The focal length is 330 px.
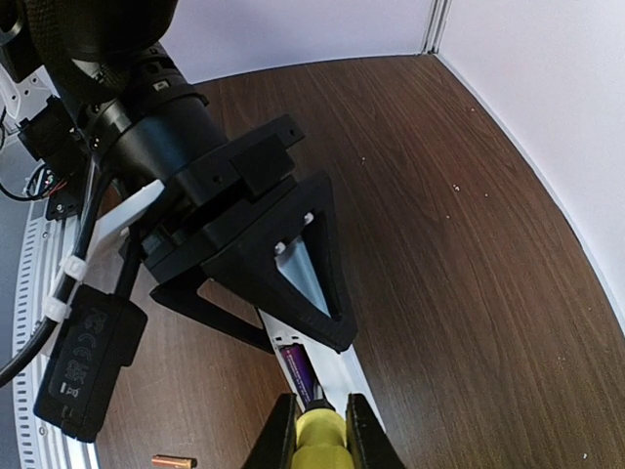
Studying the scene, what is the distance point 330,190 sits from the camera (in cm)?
14.5

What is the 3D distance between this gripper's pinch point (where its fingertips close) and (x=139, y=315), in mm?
69

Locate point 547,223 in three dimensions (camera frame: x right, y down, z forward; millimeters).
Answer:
(351, -14, 422)

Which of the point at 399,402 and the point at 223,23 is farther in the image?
the point at 223,23

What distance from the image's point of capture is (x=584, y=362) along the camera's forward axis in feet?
1.030

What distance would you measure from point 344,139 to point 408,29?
1.299ft

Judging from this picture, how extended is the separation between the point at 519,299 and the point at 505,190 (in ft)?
0.581

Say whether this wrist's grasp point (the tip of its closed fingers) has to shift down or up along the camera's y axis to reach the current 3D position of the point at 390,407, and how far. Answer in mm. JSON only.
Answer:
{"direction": "down", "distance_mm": 123}

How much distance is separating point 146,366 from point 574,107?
26.82 inches

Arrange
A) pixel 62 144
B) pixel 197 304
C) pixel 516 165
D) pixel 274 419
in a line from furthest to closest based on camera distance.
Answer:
pixel 516 165 → pixel 62 144 → pixel 197 304 → pixel 274 419

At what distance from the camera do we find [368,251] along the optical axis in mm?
389

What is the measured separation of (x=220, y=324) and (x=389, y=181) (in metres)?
0.338

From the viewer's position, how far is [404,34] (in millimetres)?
649

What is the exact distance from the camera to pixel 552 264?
387 millimetres

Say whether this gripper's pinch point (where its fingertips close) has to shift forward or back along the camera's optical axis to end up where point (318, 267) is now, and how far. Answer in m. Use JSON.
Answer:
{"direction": "forward", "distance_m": 0.055}

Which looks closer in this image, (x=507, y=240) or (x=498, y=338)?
(x=498, y=338)

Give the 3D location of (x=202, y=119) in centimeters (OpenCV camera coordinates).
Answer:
(-4.9, -4.8, 13.0)

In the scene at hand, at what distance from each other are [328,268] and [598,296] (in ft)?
1.544

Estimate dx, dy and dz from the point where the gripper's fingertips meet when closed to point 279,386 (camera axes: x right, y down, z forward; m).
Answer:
(-0.039, 0.100, 0.216)

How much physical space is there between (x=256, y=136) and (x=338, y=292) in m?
0.076

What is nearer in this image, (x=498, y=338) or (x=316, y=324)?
(x=316, y=324)

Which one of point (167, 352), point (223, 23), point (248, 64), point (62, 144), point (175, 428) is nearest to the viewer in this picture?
point (175, 428)

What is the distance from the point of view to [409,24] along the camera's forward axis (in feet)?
2.061

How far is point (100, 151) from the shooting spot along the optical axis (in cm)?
11.8

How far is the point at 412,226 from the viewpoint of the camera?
40.9 centimetres

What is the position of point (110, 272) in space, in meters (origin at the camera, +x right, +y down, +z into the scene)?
(-0.260, 0.050, 0.360)

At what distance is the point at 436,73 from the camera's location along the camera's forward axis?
602 mm
